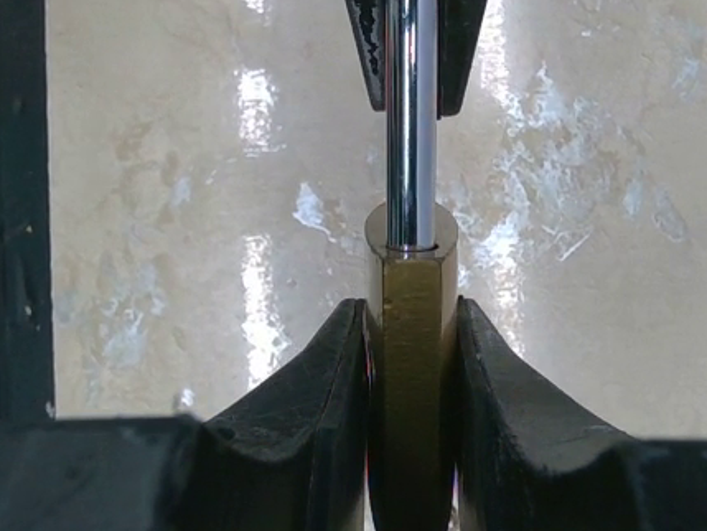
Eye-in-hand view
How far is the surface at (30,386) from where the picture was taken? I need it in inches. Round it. About 14 in from the camera.
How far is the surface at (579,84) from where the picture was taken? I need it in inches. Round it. About 13 in from the camera.
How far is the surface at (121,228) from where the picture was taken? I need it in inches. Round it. About 14 in from the camera.
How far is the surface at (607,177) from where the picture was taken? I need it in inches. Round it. About 13 in from the camera.
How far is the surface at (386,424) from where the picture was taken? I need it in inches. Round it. About 4 in from the camera.
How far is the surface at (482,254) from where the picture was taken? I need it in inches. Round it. About 13 in from the camera.
